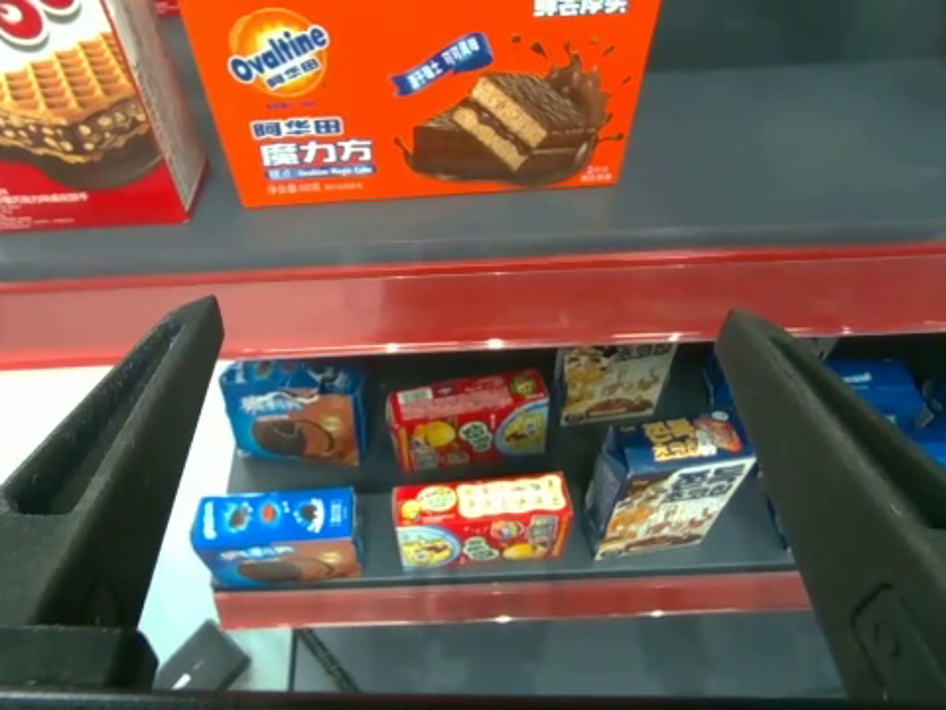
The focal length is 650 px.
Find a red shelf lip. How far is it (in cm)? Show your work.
Position in the image: (923, 286)
Endpoints: (483, 262), (487, 348)
Span in pixels = √((487 − 483)² + (348 − 262)²) = 86 px
Actual span ≈ 3.6 cm
Depth = focal length × actual span / span in pixels = 650 × 3.6 / 86 = 27.2 cm
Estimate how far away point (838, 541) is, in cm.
9.0
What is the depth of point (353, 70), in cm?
22.6
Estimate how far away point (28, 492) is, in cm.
8.2
